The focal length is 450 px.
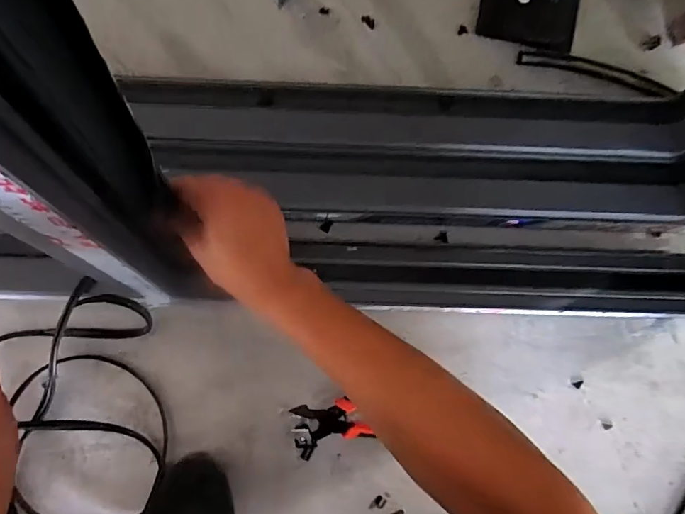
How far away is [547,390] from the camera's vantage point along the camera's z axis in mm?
568

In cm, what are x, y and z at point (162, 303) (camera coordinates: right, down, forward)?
(-18.9, 4.9, 44.2)

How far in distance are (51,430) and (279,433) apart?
10.15 inches

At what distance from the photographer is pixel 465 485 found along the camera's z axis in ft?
0.924

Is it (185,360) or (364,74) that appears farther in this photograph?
(364,74)

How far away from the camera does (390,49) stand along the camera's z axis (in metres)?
0.579

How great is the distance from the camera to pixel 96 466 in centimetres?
46.2

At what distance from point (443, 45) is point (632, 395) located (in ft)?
1.551

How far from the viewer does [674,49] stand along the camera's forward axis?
64.7cm

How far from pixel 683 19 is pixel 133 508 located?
0.861 meters

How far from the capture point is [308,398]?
1.666 feet

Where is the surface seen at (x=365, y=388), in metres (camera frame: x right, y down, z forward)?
(0.014, 0.091, 0.313)

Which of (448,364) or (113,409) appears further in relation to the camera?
(448,364)

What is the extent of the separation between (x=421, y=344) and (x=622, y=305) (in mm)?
213

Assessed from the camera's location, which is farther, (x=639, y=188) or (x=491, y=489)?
(x=639, y=188)

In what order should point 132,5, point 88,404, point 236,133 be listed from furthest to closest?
point 236,133 > point 132,5 > point 88,404

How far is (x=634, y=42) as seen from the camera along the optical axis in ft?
2.066

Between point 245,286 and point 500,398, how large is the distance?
1.217 ft

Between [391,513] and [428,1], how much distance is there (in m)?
0.618

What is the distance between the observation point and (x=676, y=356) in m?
0.609

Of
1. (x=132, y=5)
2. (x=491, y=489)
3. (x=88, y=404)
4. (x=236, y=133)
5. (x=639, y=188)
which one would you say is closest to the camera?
(x=491, y=489)

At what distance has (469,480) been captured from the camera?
0.279m

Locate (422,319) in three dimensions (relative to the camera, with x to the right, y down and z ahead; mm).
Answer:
(89, 74, 541)
